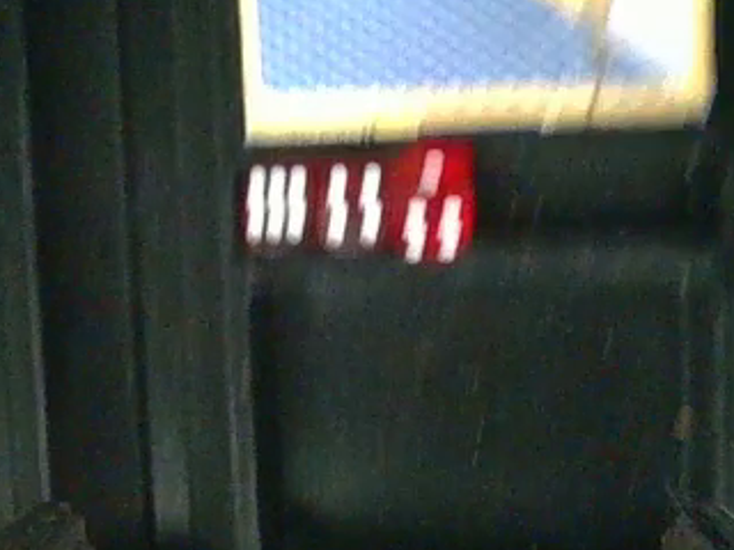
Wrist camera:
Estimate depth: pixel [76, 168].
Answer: Maybe 21 centimetres.
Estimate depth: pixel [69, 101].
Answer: Maybe 21 centimetres.
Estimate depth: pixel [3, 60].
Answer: Maybe 21 centimetres.
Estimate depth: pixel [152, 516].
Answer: Maybe 21 centimetres.
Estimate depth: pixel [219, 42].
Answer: Maybe 19 centimetres.
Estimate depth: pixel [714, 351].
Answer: Maybe 19 centimetres.
